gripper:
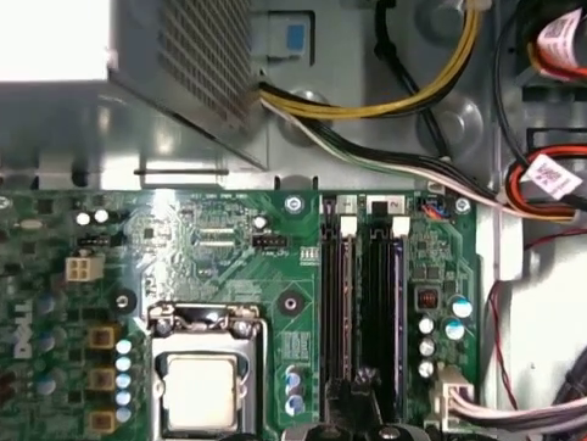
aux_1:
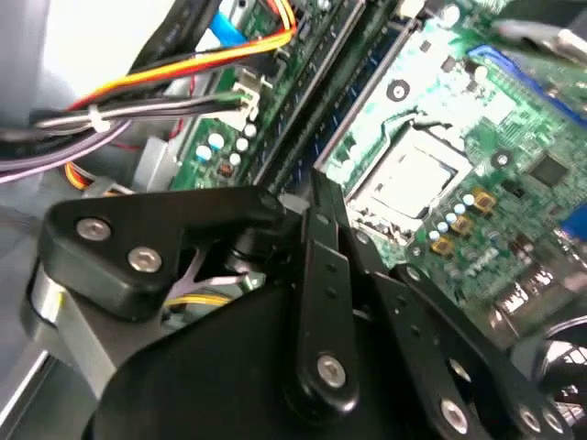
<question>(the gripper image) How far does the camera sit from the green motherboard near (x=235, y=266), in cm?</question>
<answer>21.3</answer>
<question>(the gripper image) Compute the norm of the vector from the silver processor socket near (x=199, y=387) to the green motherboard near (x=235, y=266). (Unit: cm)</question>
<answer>5.4</answer>
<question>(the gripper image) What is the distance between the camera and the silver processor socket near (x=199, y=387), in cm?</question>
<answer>20.9</answer>
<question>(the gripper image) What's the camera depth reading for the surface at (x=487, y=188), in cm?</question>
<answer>19.5</answer>
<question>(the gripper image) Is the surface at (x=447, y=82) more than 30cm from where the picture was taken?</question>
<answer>No.</answer>
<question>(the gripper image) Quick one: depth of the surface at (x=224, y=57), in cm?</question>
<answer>14.2</answer>
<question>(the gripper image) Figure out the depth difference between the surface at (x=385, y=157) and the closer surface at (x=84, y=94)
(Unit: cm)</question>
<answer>12.4</answer>
